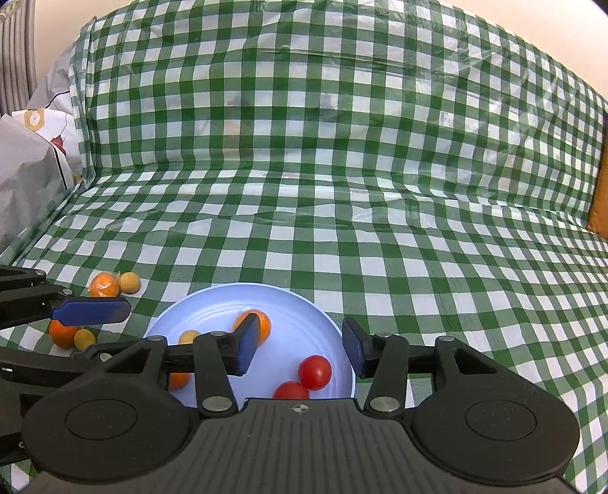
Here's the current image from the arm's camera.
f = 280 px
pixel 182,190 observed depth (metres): 0.483
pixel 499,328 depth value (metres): 0.292
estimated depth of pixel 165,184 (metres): 0.498
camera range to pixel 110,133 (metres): 0.481
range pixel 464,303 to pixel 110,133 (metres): 0.740
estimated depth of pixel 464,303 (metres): 0.326
